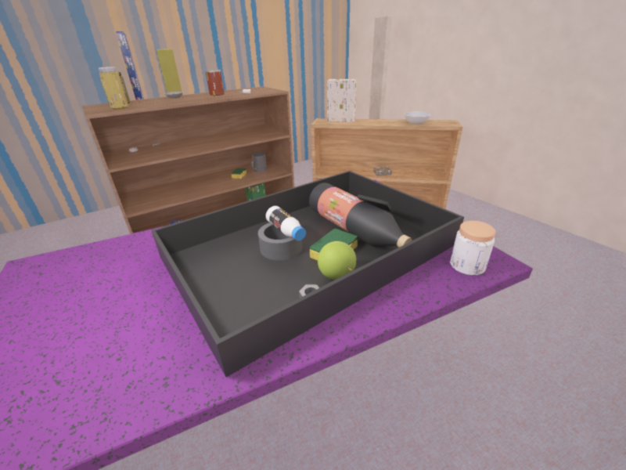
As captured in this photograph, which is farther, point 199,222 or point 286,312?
point 199,222

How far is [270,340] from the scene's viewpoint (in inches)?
20.16

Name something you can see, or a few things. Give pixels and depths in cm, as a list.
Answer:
- bottle [286, 223]: 70.9 cm
- jar [473, 247]: 63.7 cm

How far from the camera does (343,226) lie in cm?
80.3

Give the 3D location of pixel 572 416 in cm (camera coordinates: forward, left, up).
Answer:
(127.9, -104.0, -72.6)

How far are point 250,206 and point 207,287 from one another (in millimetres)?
267

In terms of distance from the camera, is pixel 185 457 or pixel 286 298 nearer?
pixel 286 298

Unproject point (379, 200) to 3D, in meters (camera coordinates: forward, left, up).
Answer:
(0.739, -0.153, 0.079)

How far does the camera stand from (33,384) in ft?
1.596

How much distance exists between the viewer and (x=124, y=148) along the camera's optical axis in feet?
5.178

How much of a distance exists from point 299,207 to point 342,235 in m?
0.230

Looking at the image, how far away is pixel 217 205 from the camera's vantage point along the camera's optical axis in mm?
1986

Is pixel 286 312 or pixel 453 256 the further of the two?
pixel 453 256

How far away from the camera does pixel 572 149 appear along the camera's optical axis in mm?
2265

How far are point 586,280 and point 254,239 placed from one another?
7.184 ft

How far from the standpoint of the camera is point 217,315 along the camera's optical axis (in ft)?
1.949

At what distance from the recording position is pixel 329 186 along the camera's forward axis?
87.8 centimetres

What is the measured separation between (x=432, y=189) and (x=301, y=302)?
171.5 centimetres
